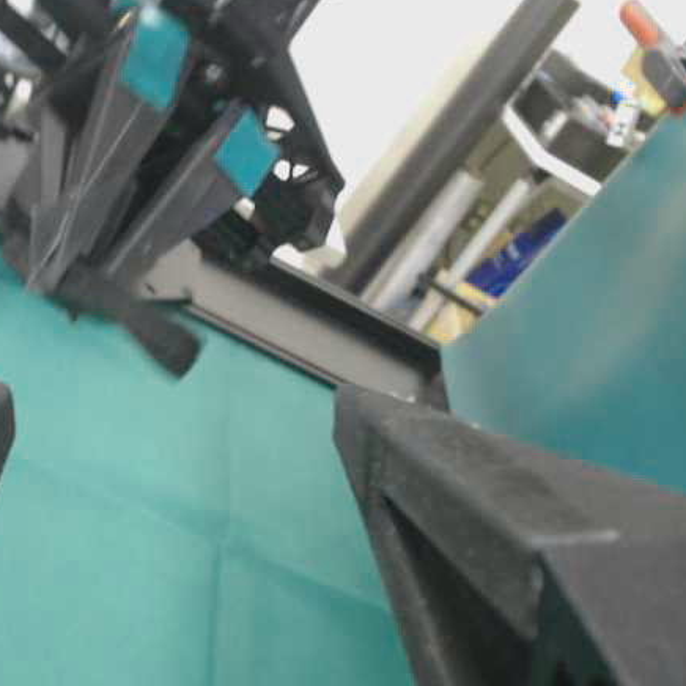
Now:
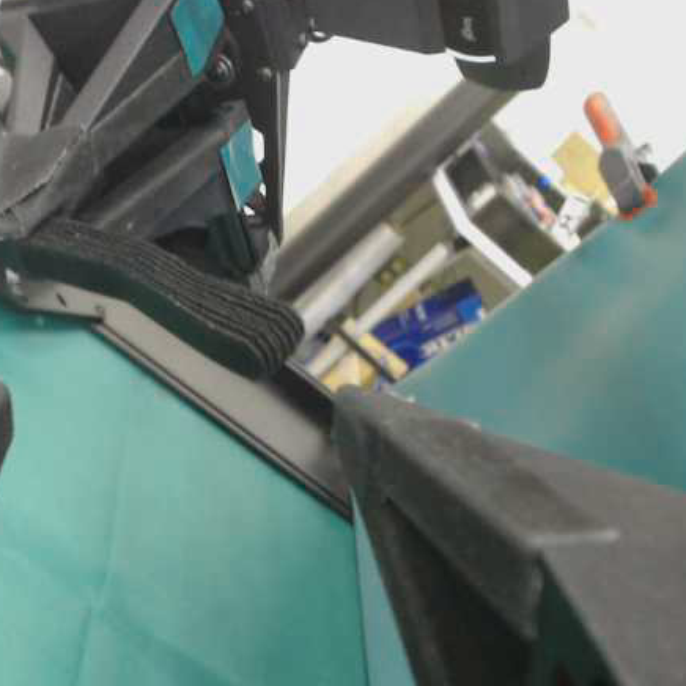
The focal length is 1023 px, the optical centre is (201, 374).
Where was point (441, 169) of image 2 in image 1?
[508, 105]
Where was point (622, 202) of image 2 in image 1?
[671, 100]
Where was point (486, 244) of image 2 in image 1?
[567, 171]
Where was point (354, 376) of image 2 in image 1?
[455, 326]
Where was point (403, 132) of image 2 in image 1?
[463, 77]
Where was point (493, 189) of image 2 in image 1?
[564, 115]
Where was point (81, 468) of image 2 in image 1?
[192, 431]
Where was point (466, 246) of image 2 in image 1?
[546, 177]
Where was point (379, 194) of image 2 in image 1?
[451, 142]
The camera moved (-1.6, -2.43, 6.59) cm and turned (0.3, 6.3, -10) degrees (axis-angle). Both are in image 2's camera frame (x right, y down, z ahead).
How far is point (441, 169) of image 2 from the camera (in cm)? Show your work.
In image 1: (508, 105)
Lens distortion: small
Without the rotation = (508, 105) rotated by (-0.3, -6.3, 10) degrees = (429, 164)
Shift in x = 429 − 441 = -12 px
Pixels from centre = 429 − 201 = 228 px
Depth = (focal length × move right − pixels from centre × move ahead) / shift = (1023 × (-1.6) − 228 × 6.59) / (-12) = (-1636.8 − 1502.52) / (-12) = -3139.32 / (-12) = 261.6 cm
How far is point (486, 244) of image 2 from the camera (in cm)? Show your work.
In image 1: (567, 171)
Lens distortion: small
Without the rotation = (567, 171) rotated by (-0.3, -6.3, 10) degrees = (472, 238)
Shift in x = 472 − 486 = -14 px
Pixels from centre = 472 − 201 = 271 px
Depth = (focal length × move right − pixels from centre × move ahead) / shift = (1023 × (-1.6) − 271 × 6.59) / (-14) = (-1636.8 − 1785.89) / (-14) = -3422.69 / (-14) = 244.5 cm
